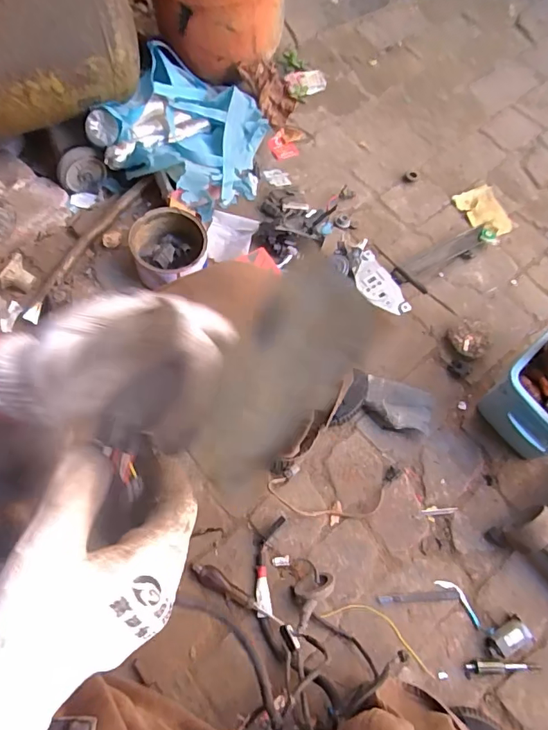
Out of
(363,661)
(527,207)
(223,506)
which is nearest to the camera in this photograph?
(363,661)

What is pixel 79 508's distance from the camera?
225mm

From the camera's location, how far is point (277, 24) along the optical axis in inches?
44.11

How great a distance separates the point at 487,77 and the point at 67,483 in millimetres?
1640

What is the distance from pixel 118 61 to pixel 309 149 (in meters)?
0.47

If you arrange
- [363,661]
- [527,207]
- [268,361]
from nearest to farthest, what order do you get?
[268,361]
[363,661]
[527,207]

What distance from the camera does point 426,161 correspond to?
1200 millimetres

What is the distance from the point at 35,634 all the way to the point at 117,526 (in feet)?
0.21

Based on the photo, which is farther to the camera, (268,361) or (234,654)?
(234,654)

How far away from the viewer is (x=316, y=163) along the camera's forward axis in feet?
3.89

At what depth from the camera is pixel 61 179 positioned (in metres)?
1.06

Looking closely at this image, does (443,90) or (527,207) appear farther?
(443,90)

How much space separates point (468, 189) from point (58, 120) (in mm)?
930

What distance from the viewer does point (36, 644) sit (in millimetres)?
213

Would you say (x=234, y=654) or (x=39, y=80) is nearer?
(x=234, y=654)

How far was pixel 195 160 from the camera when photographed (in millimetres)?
1057

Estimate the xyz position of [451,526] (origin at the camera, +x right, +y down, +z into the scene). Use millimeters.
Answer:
(320, 293, 852)

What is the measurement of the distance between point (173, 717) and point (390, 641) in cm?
48.0

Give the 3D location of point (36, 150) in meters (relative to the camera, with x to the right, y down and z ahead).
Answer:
(-0.558, -0.502, 1.123)

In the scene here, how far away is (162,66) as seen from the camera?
1.09 metres

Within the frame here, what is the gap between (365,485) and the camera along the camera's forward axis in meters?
0.87

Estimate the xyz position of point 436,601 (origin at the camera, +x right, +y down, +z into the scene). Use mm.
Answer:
(277, 405, 798)

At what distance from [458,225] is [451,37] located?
2.440 feet
